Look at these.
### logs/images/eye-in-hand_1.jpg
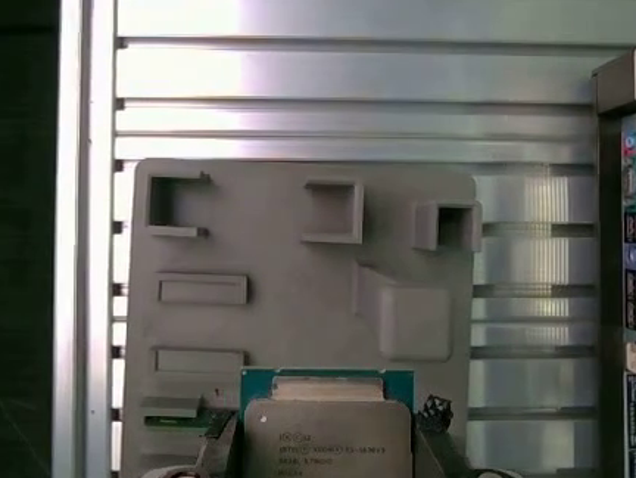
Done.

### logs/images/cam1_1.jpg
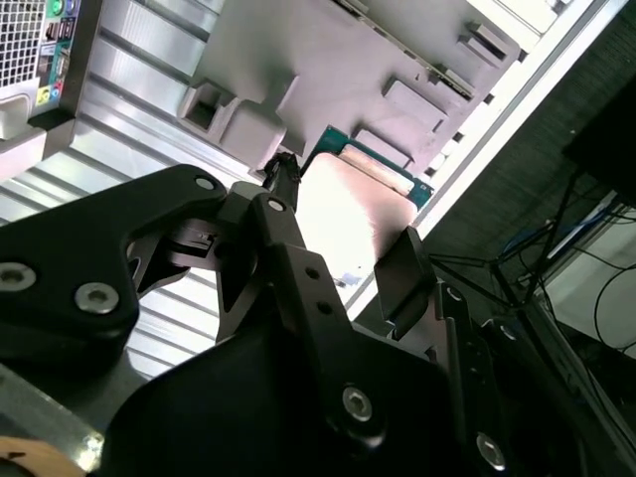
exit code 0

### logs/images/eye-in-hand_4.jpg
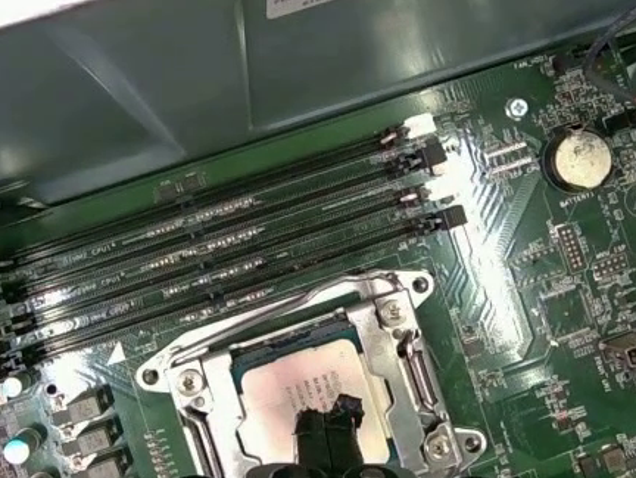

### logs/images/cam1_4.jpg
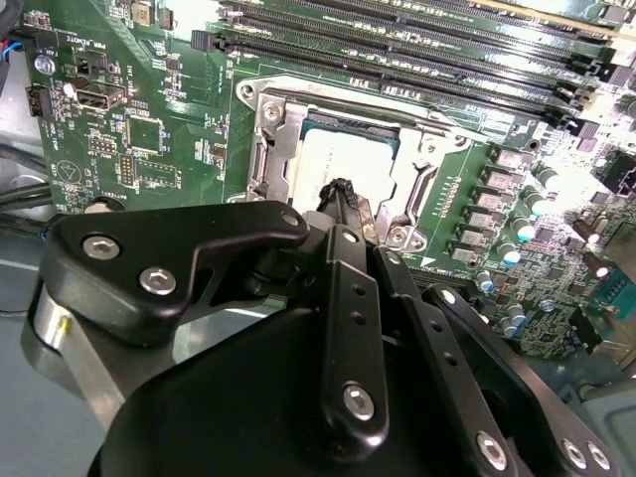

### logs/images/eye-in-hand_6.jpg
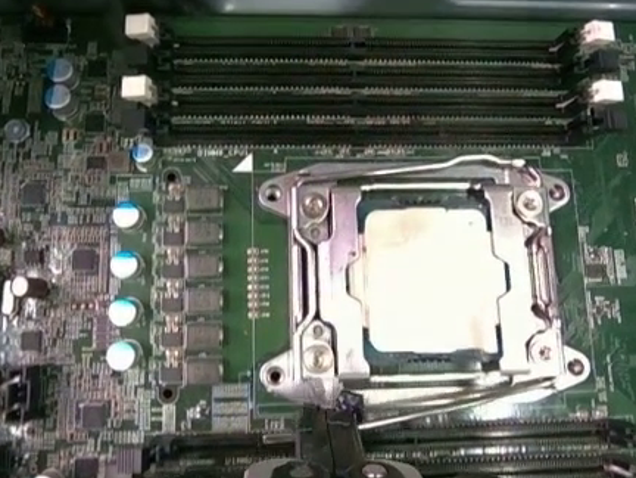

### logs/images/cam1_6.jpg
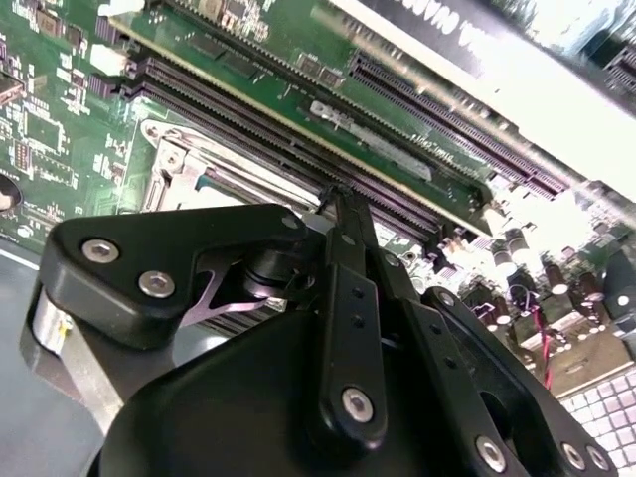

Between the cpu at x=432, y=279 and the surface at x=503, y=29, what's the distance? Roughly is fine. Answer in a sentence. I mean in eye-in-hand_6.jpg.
I'd say 4 inches.
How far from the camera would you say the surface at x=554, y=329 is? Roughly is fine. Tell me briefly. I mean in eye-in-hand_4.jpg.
Maybe 8 inches.
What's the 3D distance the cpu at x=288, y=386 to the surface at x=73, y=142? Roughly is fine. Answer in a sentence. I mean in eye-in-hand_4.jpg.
They're about 4 inches apart.
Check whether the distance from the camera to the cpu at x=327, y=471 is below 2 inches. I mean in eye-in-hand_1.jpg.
nope
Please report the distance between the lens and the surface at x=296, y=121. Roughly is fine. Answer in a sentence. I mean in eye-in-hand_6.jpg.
The depth is 8 inches.
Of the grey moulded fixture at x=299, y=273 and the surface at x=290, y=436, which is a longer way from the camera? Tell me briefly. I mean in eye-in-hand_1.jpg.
Looks like the grey moulded fixture at x=299, y=273.
